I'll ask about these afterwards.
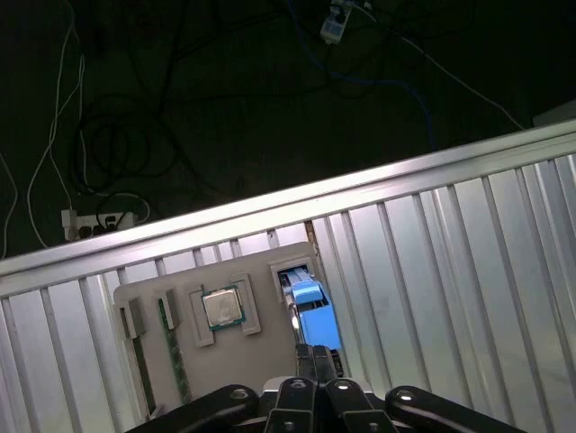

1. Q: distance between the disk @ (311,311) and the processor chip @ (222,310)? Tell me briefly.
Roughly 0.158 meters.
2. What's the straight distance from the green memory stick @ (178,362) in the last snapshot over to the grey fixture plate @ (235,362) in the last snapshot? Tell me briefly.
About 0.056 meters.
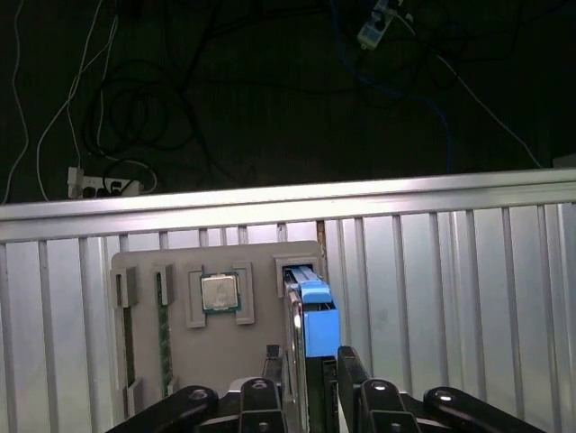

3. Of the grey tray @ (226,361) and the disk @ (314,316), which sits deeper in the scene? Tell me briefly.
The grey tray is the more distant one.
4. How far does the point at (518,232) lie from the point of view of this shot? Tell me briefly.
Roughly 0.378 meters.
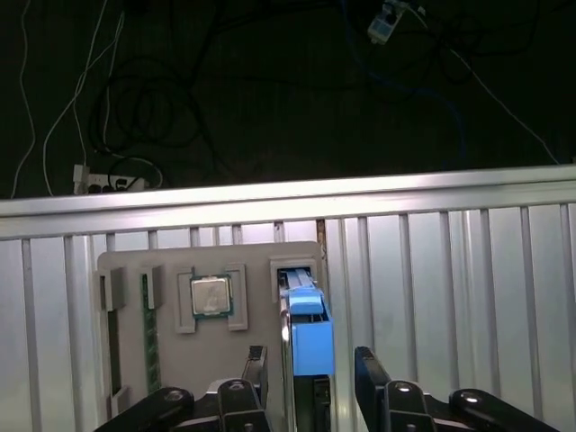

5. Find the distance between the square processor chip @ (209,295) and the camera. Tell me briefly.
Estimated at 0.316 meters.
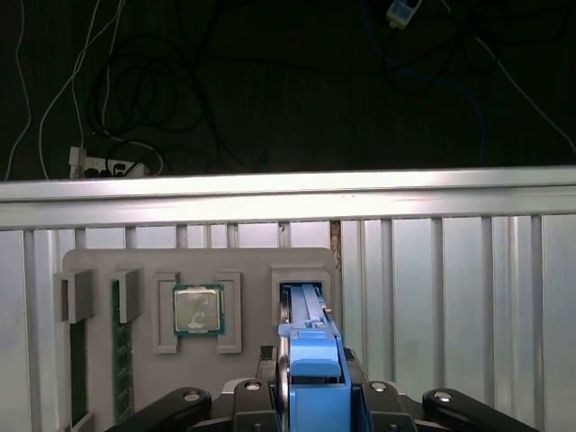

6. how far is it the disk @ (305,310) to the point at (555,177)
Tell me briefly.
0.236 meters
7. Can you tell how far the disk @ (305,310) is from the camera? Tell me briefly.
I'd estimate 0.185 meters.
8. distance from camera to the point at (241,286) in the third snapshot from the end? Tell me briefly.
0.345 meters or so.
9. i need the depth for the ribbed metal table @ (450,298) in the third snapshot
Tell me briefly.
Around 0.342 meters.
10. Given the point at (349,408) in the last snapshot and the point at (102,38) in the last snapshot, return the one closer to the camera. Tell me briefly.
The point at (349,408) in the last snapshot is closer.
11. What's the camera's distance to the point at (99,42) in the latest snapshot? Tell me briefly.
1.104 meters.
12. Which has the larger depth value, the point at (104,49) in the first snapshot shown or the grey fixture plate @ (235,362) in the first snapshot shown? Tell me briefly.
The more distant is the point at (104,49) in the first snapshot shown.
